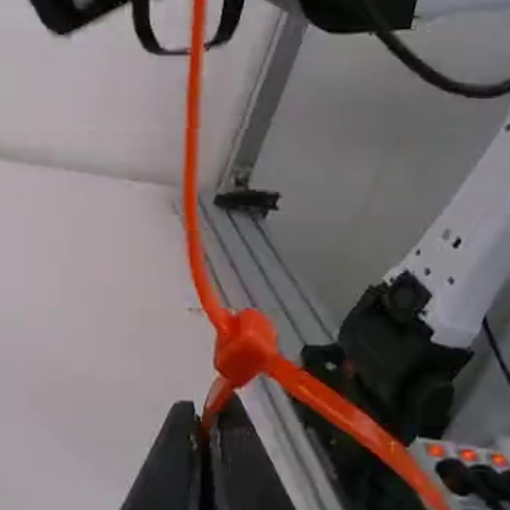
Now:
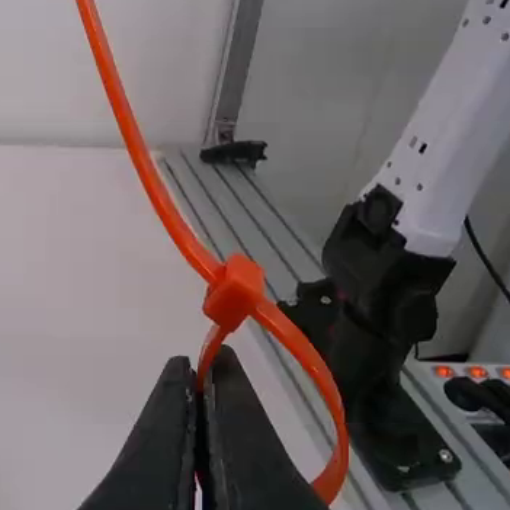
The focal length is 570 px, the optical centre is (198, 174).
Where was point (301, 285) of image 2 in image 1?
[306, 347]
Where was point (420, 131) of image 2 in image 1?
[453, 224]
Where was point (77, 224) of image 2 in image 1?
[89, 256]
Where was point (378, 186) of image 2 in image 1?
[406, 273]
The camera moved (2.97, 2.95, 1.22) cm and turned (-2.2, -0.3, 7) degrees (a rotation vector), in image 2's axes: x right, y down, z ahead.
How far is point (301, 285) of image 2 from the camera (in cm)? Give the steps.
In image 1: (306, 347)
Lens distortion: small
Corrected for the turn = (306, 347) rotated by (2.2, 0.3, -7) degrees = (327, 309)
Parallax in x = 327 - 301 = 26 px
Pixels from centre = 327 - 198 = 129 px
Depth = (focal length × move right - pixels from centre × move ahead) / parallax = (570 × 2.97 - 129 × 1.22) / 26 = (1692.9 - 157.38) / 26 = 1535.52 / 26 = 59.1 cm
